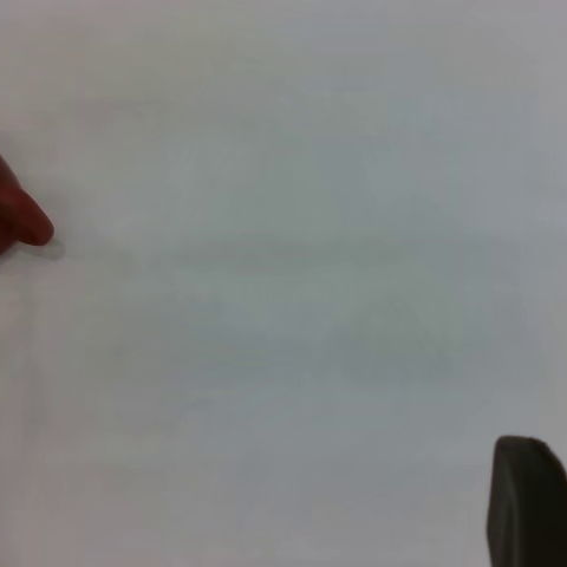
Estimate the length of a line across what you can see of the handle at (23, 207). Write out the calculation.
Physical span: about 2.3 cm
Opposite edges: (9, 222), (32, 198)
Span in the image = sqrt((32 - 9)^2 + (222 - 198)^2) = 33 px
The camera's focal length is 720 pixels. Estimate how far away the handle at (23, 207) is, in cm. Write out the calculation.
Depth = focal length * physical span / span in the image = 720 * 2.3 / 33 = 50.2 cm
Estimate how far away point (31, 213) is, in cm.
51.8
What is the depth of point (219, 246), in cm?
56.2
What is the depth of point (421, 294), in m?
0.540
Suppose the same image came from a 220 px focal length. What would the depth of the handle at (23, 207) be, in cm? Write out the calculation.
Depth = focal length * physical span / span in the image = 220 * 2.3 / 33 = 15.3 cm
